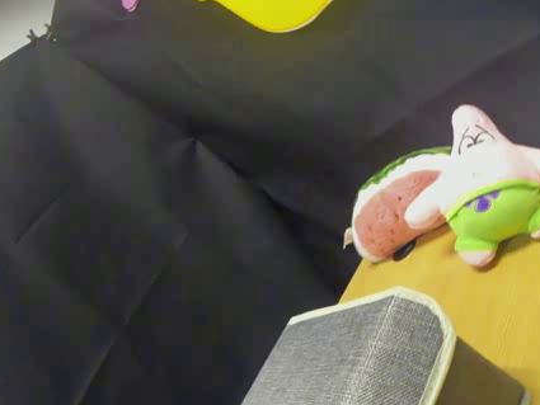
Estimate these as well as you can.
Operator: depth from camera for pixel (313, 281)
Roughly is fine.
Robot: Maybe 1.18 m.
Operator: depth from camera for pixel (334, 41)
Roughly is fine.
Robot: Maybe 0.71 m.
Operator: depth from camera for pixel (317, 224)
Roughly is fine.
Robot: Maybe 1.14 m.
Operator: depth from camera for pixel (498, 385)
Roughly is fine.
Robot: Maybe 0.26 m.
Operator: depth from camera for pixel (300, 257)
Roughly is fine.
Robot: Maybe 1.19 m.
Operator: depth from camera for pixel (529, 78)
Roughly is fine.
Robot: Maybe 0.52 m.
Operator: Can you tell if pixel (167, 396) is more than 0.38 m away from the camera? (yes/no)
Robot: Yes
